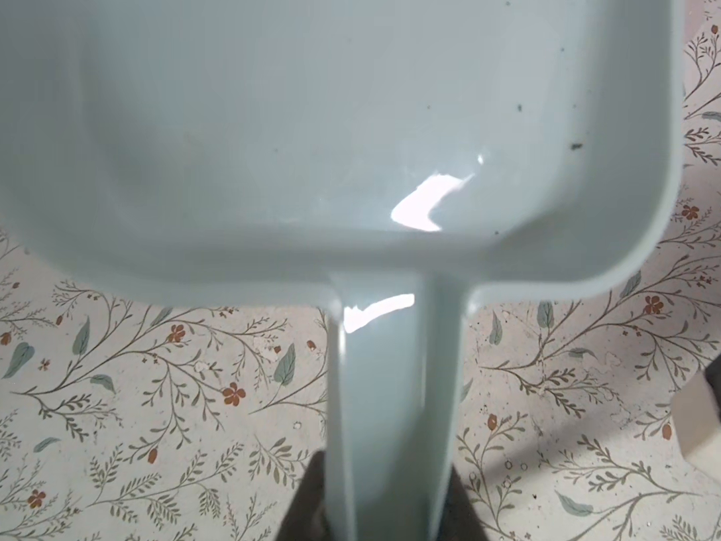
Work out how far pixel x=52, y=282 is from the camera's viewpoint.
[A] 737 millimeters
[B] 449 millimeters
Answer: [B]
How far off is pixel x=431, y=461 from whoever took this picture?
[A] 78 millimeters
[B] 46 millimeters
[C] 133 millimeters
[D] 227 millimeters
Answer: [A]
Is pixel x=473, y=390 or pixel x=447, y=479 the nearer one?
[A] pixel x=473, y=390
[B] pixel x=447, y=479
Answer: [B]
what depth is pixel x=368, y=83 at
[A] 81 millimeters
[B] 35 millimeters
[C] 124 millimeters
[D] 53 millimeters
Answer: [A]
